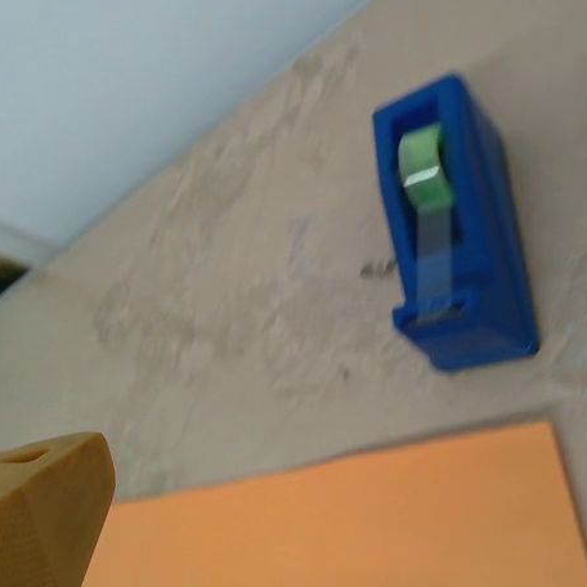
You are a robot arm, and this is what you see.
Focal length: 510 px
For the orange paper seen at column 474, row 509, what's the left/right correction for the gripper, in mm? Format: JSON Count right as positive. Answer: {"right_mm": 54}
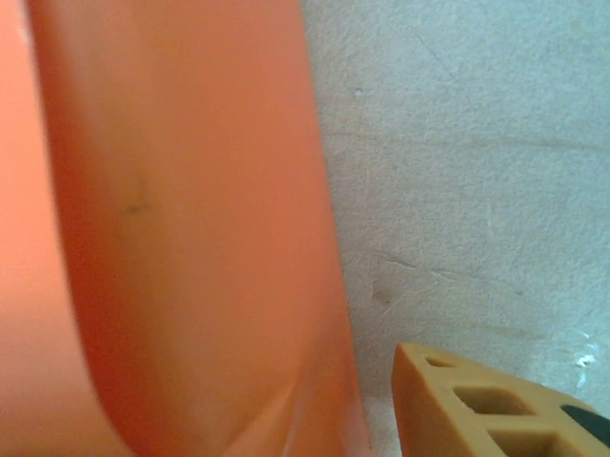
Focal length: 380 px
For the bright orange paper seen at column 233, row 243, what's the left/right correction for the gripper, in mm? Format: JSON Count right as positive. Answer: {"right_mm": -12}
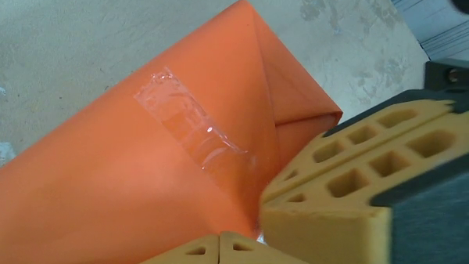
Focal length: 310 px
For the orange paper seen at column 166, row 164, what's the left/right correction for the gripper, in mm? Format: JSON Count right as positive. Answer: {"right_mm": -15}
